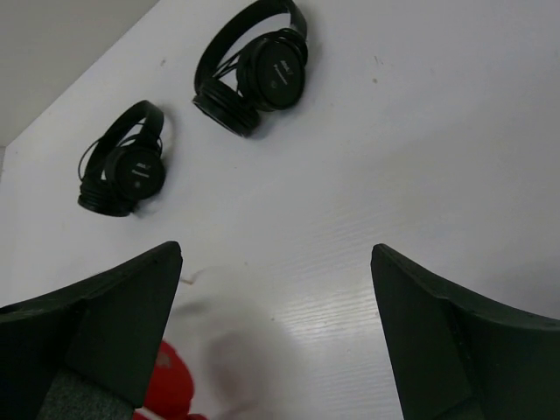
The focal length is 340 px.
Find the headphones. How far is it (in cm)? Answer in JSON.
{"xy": [269, 67], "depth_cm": 32.1}
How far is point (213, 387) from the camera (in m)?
0.332
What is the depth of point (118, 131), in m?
0.523
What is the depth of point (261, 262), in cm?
33.7
